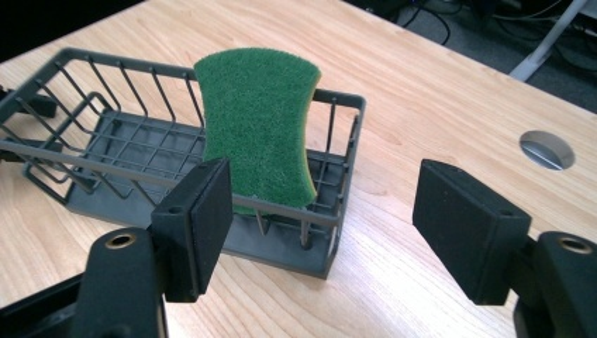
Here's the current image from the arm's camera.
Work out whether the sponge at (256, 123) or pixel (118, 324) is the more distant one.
The sponge at (256, 123)
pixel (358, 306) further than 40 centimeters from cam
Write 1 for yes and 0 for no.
0
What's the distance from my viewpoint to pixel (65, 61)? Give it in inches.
About 9 inches
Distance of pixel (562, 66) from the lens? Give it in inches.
About 55 inches
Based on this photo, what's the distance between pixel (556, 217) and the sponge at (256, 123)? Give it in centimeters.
About 27 centimeters
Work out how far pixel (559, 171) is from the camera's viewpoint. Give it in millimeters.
About 290 millimeters
